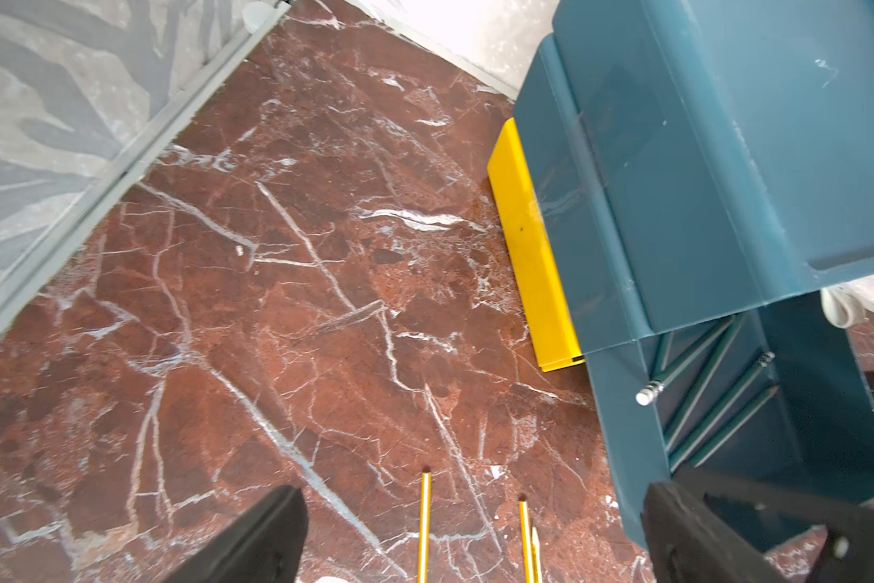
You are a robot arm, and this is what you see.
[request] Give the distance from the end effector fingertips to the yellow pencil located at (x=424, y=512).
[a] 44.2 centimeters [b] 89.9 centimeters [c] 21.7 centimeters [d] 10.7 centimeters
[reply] [c] 21.7 centimeters
